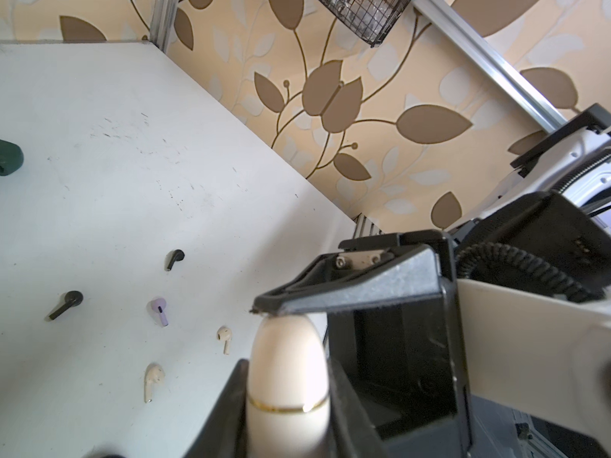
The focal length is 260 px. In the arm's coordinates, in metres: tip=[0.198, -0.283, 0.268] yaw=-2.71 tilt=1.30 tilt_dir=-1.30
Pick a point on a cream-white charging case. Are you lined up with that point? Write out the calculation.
Cream-white charging case: pixel (289, 392)
Where the gripper would land, going straight down: (286, 376)
Error right in the image ~ -0.015 m
Error up in the image ~ -0.013 m
Image right, in the arm's axes = (cos(yaw), sin(yaw)) = (cos(-2.71), sin(-2.71)) = (-0.908, -0.418)
Image up, in the arm's axes = (-sin(yaw), cos(yaw)) = (0.418, -0.908)
Move = error right * image right + error up * image up = -0.015 * (-0.908, -0.418) + (-0.013) * (0.418, -0.908) = (0.008, 0.018) m
New position = tip + move = (0.198, -0.283) + (0.008, 0.018) = (0.206, -0.265) m
Length of the move = sqrt(0.008**2 + 0.018**2) = 0.01970 m
Lined up (within 0.02 m)? 0.01970 < 0.02, so yes
